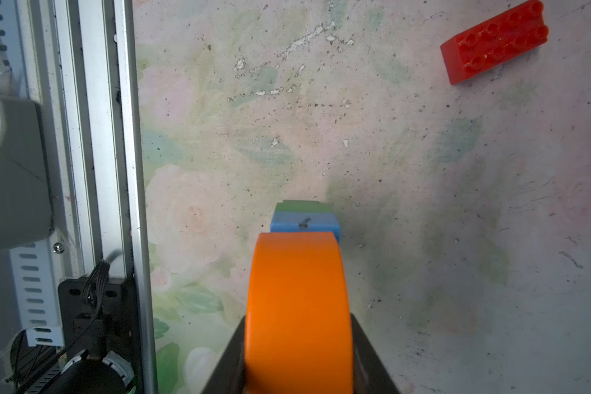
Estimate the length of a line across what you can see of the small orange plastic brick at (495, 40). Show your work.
True size ≈ 3.2 cm
Endpoints: (486, 21), (505, 61)
Size in the image = sqrt((505 - 486)^2 + (61 - 21)^2) = 44 px
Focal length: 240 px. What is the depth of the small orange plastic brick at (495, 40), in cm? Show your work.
Distance from the camera = focal length * true size / size in the image = 240 * 3.2 / 44 = 17.5 cm
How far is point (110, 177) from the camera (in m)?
0.22
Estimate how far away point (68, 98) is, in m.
0.21
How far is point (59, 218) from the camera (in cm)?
23.0
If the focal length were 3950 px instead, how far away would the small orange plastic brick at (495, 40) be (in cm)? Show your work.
Distance from the camera = focal length * true size / size in the image = 3950 * 3.2 / 44 = 287.3 cm
